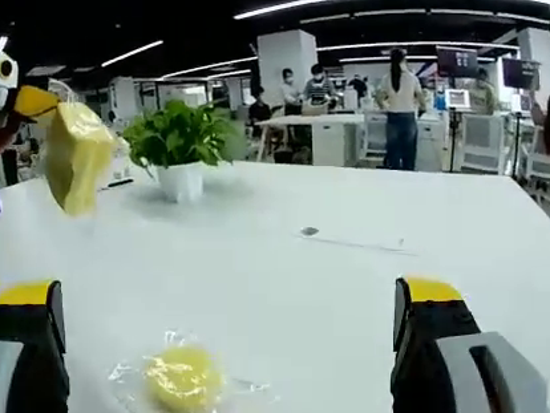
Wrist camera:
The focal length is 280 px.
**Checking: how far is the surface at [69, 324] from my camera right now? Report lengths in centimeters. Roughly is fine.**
33 cm

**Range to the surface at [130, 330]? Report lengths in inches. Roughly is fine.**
14 in

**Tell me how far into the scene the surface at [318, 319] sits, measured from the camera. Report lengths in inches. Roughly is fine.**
15 in

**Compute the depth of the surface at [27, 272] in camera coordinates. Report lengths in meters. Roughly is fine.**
0.43 m

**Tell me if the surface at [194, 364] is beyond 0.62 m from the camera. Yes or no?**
no

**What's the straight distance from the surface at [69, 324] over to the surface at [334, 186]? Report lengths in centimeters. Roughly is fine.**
83 cm

